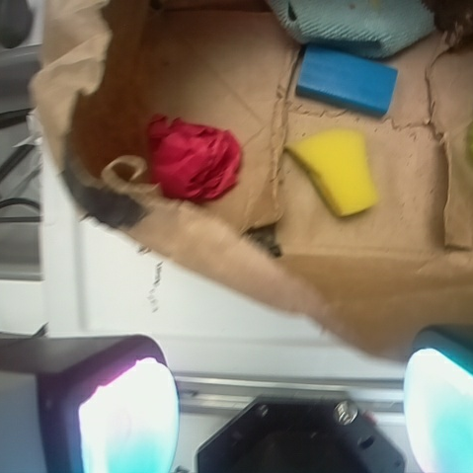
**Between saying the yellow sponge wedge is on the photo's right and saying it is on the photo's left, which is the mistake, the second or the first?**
the second

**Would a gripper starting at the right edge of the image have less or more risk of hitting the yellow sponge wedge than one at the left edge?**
more

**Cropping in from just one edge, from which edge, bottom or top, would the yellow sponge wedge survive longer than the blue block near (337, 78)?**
top

